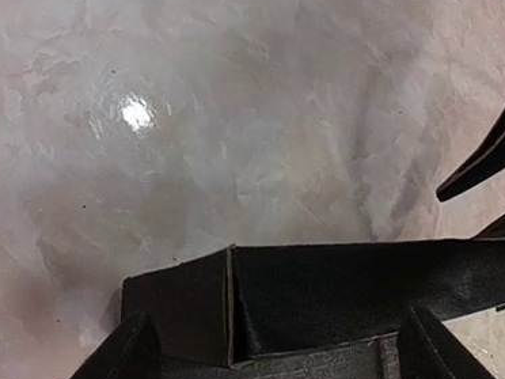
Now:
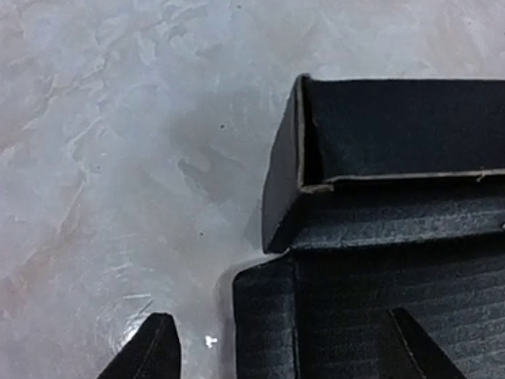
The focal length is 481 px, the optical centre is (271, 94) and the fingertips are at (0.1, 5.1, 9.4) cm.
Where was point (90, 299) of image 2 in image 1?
out of view
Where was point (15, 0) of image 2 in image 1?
out of view
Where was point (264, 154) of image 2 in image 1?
[125, 243]
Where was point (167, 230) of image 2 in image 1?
[24, 312]
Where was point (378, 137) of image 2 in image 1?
[296, 311]
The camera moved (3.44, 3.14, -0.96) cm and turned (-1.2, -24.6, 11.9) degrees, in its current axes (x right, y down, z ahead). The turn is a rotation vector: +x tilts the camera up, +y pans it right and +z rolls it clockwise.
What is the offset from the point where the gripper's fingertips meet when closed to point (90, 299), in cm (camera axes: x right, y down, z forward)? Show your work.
Same point in image 1: out of view, so can't triangulate
Estimated depth: about 15.2 cm
Right of the camera: about -6.4 cm
Down from the camera: about 7.3 cm
From the fingertips = (right, down, depth) - fingertips = (-6.4, 7.3, 15.2) - (0.1, 5.1, 9.4) = (-6.5, 2.2, 5.8) cm
Would closing now pinch that exact spot? no
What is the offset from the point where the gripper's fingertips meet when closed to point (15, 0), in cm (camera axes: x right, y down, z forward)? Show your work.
Same point in image 1: out of view, so can't triangulate
Estimated depth: about 21.3 cm
Right of the camera: about -12.7 cm
Down from the camera: about -4.7 cm
From the fingertips = (right, down, depth) - fingertips = (-12.7, -4.7, 21.3) - (0.1, 5.1, 9.4) = (-12.8, -9.8, 11.9) cm
Would closing now pinch that exact spot? no
